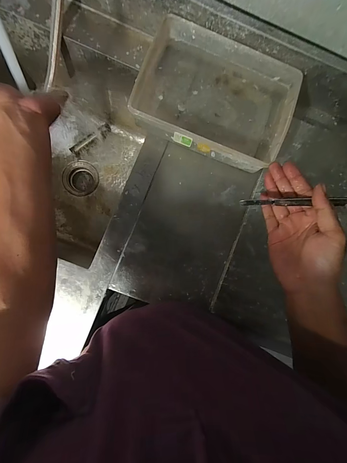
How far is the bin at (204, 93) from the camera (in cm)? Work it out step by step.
Opposite edges: (142, 63), (288, 129)
True size ≈ 30.4 cm
Size in the image = √((288 − 142)² + (129 − 63)²) = 160 px
Focal length ≈ 230 px
Depth = focal length × true size ÷ size in the image = 230 × 30.4 ÷ 160 = 43.7 cm
